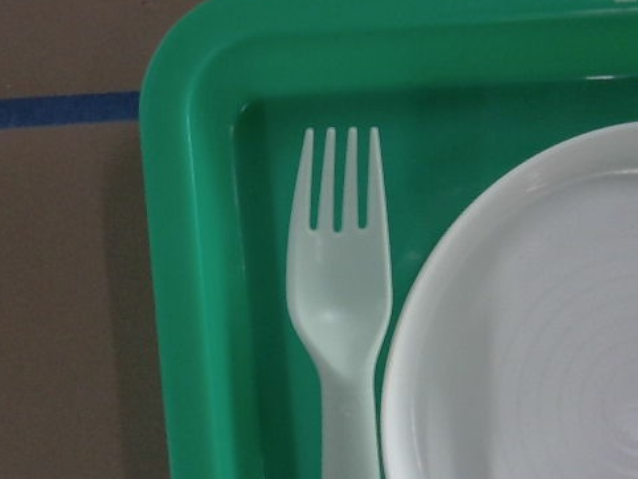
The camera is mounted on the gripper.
The distance from the camera to the spot at (x=632, y=21) comes out to 7.3 inches.
The distance from the camera to the spot at (x=49, y=86) comes out to 7.9 inches.
The distance from the camera to the spot at (x=368, y=64) comes out to 7.5 inches.
The distance from the camera to the spot at (x=614, y=299) comes out to 8.1 inches.
The distance from the camera to the spot at (x=290, y=61) comes out to 7.3 inches.
The distance from the camera to the spot at (x=481, y=318) comes out to 7.9 inches.
Relative to the camera, the spot at (x=448, y=56) sits at a depth of 7.5 inches.
